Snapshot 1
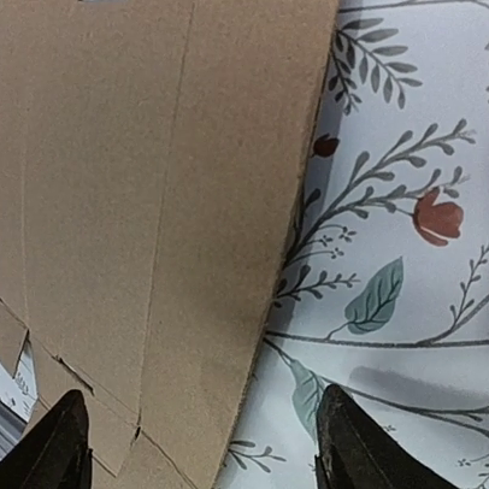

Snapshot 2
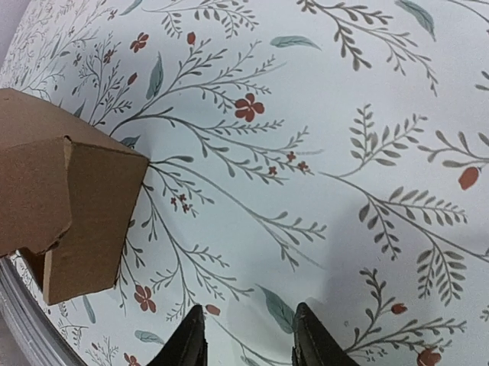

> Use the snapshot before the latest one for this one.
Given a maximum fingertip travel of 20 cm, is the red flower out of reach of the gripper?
No.
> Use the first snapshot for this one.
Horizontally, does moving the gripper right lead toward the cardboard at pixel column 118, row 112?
No.
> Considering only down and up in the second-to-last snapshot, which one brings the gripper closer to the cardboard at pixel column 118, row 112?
Up.
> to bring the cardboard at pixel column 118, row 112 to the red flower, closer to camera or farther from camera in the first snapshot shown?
Closer.
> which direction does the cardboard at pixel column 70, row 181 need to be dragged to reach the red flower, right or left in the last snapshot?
Right.
